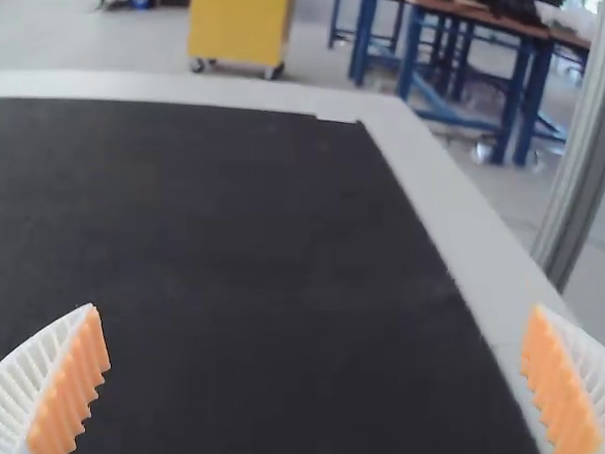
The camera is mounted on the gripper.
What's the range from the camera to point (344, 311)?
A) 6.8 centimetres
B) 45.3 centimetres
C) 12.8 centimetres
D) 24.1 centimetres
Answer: B
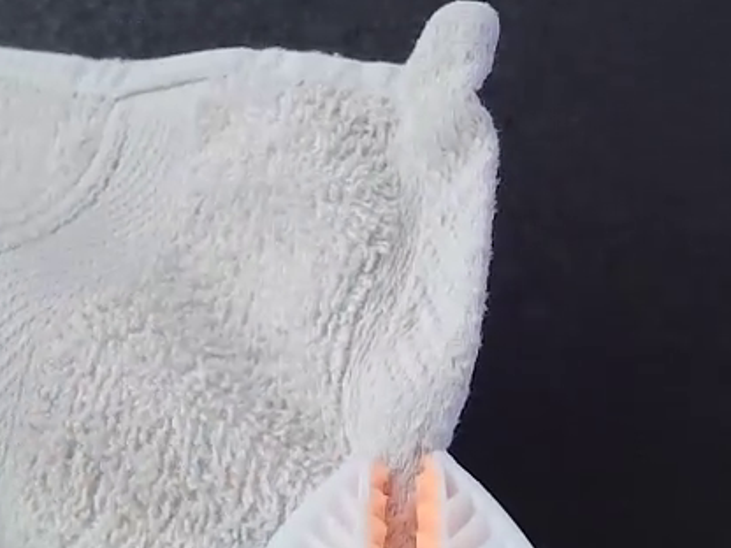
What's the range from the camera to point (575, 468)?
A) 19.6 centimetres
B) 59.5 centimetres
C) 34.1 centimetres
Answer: A
